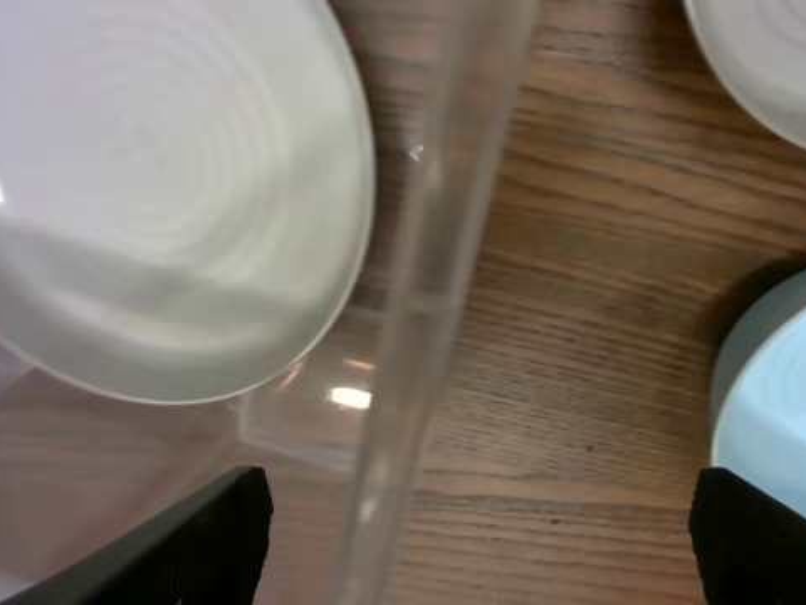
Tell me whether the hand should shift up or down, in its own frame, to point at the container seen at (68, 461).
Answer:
Move down.
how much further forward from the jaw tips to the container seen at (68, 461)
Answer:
0.138 meters more.
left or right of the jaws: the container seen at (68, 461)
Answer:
Pretty sure it's left.
